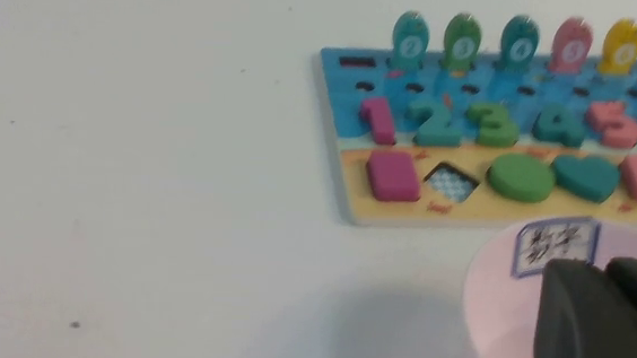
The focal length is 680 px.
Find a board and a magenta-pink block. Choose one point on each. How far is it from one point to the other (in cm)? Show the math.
Board: pixel (516, 133), depth ≈ 40.9 cm
Magenta-pink block: pixel (391, 168), depth ≈ 37.2 cm
Gap in the image plane ≈ 8.0 cm
Depth gap = 40.9 − 37.2 = 3.7 cm
Total distance = √(gap in the image plane² + depth gap²) = √(8.0² + 3.7²) = 8.8 cm
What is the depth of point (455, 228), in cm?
35.2
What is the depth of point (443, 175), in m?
0.383
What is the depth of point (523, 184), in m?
0.370
